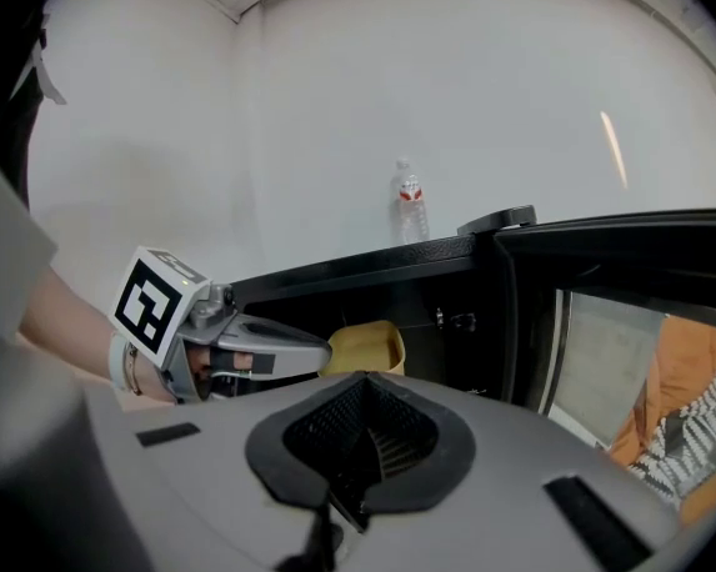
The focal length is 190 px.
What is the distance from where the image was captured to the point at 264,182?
57.7 centimetres

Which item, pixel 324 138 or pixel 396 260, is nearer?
pixel 396 260

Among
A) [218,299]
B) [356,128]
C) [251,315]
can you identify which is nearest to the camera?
[218,299]

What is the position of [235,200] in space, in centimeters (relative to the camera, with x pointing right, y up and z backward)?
(-46.6, 32.0, -61.5)

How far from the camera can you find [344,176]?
1.681ft

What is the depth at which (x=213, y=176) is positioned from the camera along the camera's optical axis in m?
0.542

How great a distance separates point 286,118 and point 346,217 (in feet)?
1.465

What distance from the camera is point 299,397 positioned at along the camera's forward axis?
72mm

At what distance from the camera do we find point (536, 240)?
0.084 meters

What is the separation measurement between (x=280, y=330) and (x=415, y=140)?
56.6 centimetres

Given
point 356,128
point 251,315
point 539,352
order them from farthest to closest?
point 356,128
point 251,315
point 539,352

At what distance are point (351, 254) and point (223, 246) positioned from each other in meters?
0.462

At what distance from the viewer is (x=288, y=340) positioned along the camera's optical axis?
165 millimetres

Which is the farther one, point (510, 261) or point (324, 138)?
point (324, 138)

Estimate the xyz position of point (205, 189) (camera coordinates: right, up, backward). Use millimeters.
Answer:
(-537, 334, -521)

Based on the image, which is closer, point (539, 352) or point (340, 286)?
point (539, 352)

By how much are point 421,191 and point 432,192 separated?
0.031 metres

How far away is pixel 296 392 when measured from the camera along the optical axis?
7.7 cm

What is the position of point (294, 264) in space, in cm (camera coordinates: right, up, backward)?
(-21.2, 7.2, -61.1)

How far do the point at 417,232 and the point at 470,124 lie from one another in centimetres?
36.0

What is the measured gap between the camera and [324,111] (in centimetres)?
47.8

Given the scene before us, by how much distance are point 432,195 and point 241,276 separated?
69.9cm

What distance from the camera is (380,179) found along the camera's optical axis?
487mm
